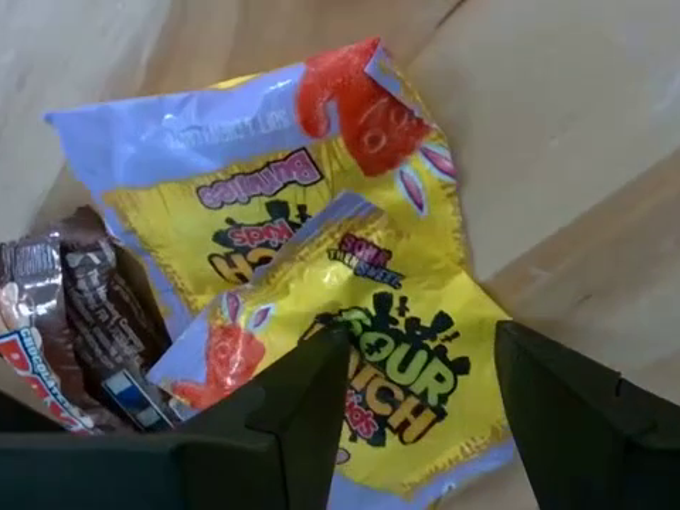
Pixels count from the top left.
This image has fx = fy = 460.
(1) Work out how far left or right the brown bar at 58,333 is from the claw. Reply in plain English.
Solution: The left-right offset of the brown bar at 58,333 with respect to the end effector is 8.8 centimetres left.
